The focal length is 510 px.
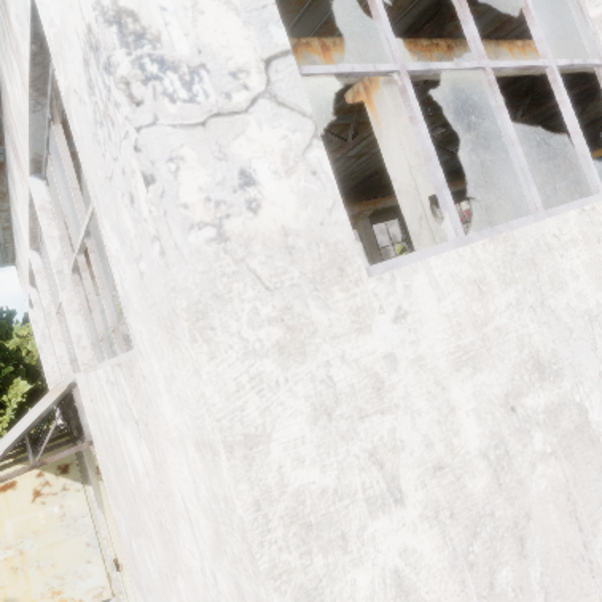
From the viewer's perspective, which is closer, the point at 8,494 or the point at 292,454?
the point at 292,454

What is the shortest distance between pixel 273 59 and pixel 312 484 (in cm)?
217

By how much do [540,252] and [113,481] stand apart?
5.74 m

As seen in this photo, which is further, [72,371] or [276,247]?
[72,371]

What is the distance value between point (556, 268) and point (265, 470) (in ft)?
8.01

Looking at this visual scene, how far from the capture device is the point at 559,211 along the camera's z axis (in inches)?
151

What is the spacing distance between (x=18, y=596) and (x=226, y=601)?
508 inches

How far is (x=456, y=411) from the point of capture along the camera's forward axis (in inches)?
113

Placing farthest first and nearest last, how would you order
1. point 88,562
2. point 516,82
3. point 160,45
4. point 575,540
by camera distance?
1. point 516,82
2. point 88,562
3. point 575,540
4. point 160,45

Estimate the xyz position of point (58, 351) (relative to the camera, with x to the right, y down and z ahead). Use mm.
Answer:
(-4559, 863, 10445)

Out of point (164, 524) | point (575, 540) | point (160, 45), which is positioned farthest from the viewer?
point (164, 524)

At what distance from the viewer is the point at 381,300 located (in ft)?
9.04

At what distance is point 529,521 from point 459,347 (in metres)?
1.06

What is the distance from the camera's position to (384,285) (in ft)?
9.12

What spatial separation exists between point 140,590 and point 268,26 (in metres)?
6.97

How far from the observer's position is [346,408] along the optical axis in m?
2.57

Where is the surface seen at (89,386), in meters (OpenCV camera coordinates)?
(-2.46, 0.95, 6.52)

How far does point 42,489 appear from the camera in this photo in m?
13.1

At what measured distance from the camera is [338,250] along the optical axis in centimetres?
268

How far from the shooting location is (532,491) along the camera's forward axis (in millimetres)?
3027

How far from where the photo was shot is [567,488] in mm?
3158

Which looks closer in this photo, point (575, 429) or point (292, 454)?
point (292, 454)

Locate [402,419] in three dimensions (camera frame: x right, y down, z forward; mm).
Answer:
(535, 599, 2704)
